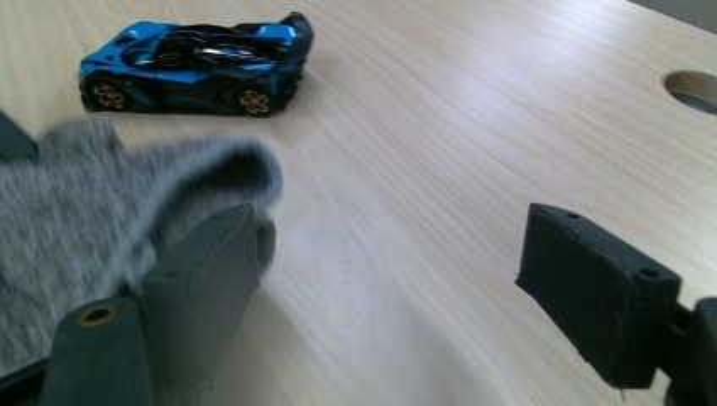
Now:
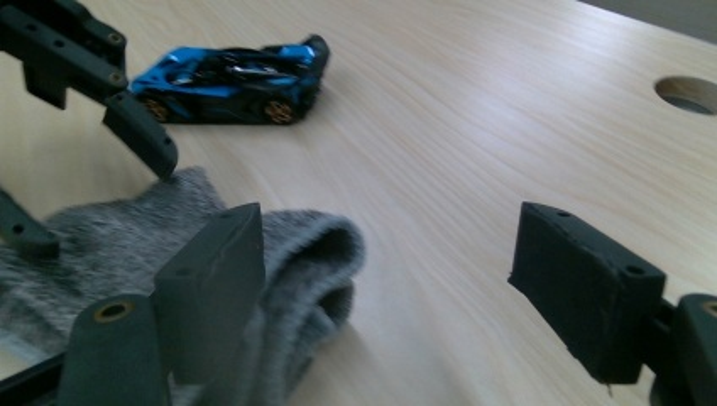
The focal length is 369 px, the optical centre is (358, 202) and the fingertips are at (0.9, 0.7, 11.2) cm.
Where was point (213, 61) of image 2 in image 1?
[179, 40]
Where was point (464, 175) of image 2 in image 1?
[462, 179]
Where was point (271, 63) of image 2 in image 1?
[245, 45]
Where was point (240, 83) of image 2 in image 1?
[210, 68]
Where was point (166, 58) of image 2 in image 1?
[123, 34]
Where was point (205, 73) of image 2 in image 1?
[169, 55]
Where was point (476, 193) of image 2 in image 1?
[475, 201]
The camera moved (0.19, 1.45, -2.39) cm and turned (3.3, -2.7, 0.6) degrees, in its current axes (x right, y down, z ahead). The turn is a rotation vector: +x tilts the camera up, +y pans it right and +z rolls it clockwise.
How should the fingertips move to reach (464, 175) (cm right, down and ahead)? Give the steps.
In image 1: (462, 179)
Lens distortion: small
Corrected for the turn = (462, 179) rotated by (-3.3, 2.7, -0.6) degrees = (481, 199)
Disparity in y = 199 - 175 = 24 px
Pixels from centre = 199 - 202 = -3 px
Depth = (focal length * move down - pixels from centre * move ahead) / disparity = (369 * 1.45 - (-3) * (-2.39)) / 24 = (535.05 - 7.17) / 24 = 527.88 / 24 = 22.0 cm
Right of the camera = (x - centre x) * depth / focal length = (464 - 358) * 22.0 / 369 = 6.3 cm
Down from the camera = (y - centre y) * depth / focal length = (175 - 202) * 22.0 / 369 = -1.6 cm
From the fingertips = (right, down, depth) - fingertips = (6.3, -1.6, 22.0) - (0.9, 0.7, 11.2) = (5.4, -2.3, 10.8) cm
If I closed now, would that point be between the fingertips? no
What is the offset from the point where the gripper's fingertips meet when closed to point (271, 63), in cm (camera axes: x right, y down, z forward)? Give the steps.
In image 1: (245, 45)
Lens distortion: small
Corrected for the turn = (245, 45) rotated by (-3.3, 2.7, -0.6) degrees = (265, 72)
Disparity in y = 72 - 63 = 9 px, too small to triangulate
Depth ~ 25.0 cm
Right of the camera = (x - centre x) * depth / focal length = (271 - 358) * 25.0 / 369 = -5.9 cm
Down from the camera = (y - centre y) * depth / focal length = (63 - 202) * 25.0 / 369 = -9.4 cm
From the fingertips = (right, down, depth) - fingertips = (-5.9, -9.4, 25.0) - (0.9, 0.7, 11.2) = (-6.8, -10.1, 13.8) cm
If I closed now, would that point be between the fingertips? no
